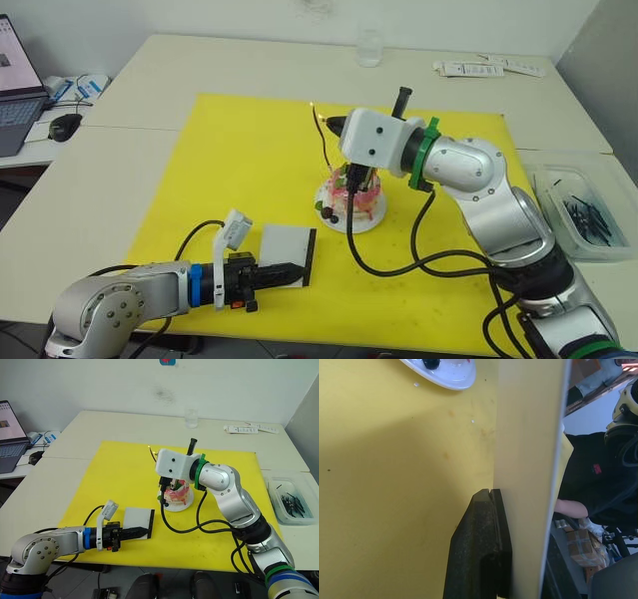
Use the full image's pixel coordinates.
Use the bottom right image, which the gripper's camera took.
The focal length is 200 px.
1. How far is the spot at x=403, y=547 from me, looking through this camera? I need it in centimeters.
9.4
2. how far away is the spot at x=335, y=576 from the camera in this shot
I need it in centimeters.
7.5
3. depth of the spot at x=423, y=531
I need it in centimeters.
10.4
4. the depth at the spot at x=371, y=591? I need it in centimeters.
8.1
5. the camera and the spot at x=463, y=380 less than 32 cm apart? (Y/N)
Y
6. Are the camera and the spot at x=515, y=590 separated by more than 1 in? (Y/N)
Y
